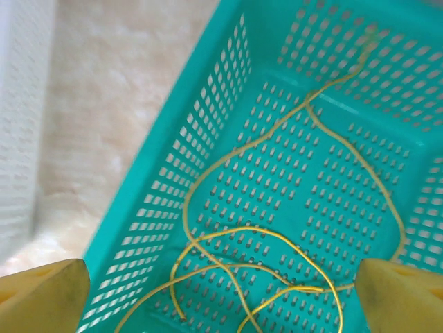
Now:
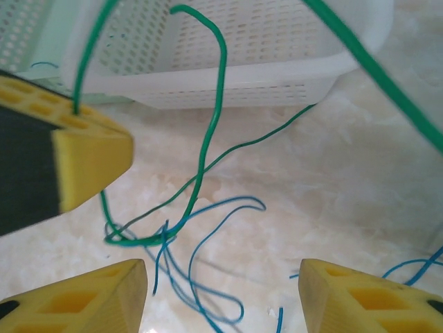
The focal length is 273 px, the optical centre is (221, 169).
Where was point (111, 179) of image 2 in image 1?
out of view
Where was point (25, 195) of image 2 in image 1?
moved
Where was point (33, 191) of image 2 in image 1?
moved
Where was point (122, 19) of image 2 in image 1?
out of view
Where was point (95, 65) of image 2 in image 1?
out of view
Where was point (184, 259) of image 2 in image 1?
out of view
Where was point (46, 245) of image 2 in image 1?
out of view
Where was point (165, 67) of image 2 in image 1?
out of view
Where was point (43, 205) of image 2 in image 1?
moved
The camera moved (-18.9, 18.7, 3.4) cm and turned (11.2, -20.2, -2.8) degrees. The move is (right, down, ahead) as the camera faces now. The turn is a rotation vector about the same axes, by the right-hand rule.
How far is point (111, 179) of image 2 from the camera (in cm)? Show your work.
Same point in image 1: out of view, so can't triangulate
Depth: about 12.3 cm
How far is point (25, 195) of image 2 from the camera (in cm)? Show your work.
Same point in image 1: it moved, so can't triangulate
Depth: about 9.9 cm
